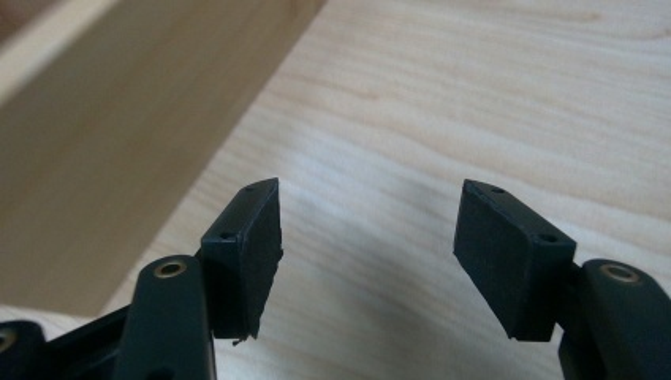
How far does the camera sit from the surface at (284, 225)? Measure in centimetres.
13.7 centimeters
Depth-wise, the surface at (492, 18) or the surface at (54, 287): which comes first?
The surface at (54, 287)
How far back is the surface at (204, 152) relative to the surface at (222, 317), as seen by the camera? Measure in centimetres.
7.5 centimeters
Of the surface at (622, 276) and the surface at (507, 86), which sits deeper in the scene?
The surface at (507, 86)
Roughly how far is the surface at (622, 276) from the surface at (284, 225) in the actual scene? Measure in centimetres.
10.4 centimeters
For the log: distance between the surface at (222, 317) and the surface at (204, 152)? Measure in centimetres.
9.2 centimeters
